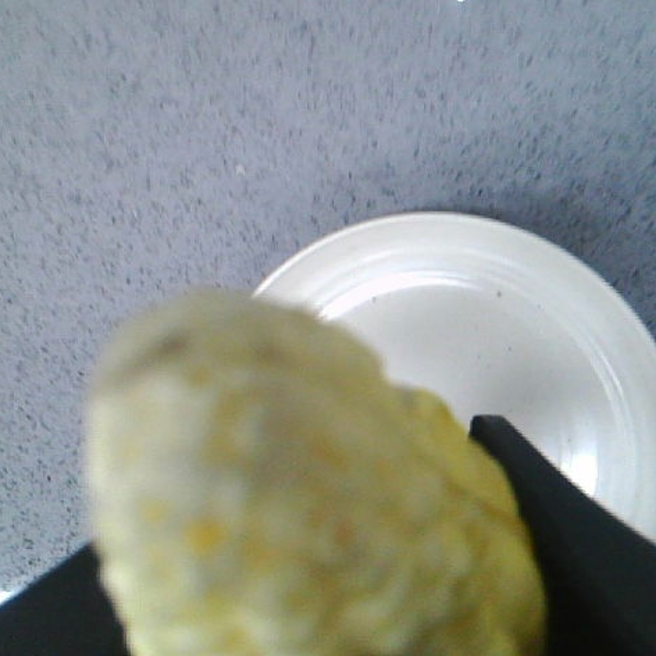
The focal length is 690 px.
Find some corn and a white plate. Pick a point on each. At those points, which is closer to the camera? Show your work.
Corn: at (292, 506), depth ≈ 6.6 cm
White plate: at (481, 314), depth ≈ 30.0 cm
Depths: 6.6 < 30.0
Answer: corn
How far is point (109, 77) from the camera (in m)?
0.37
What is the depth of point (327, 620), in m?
0.07
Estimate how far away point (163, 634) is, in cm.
6.7
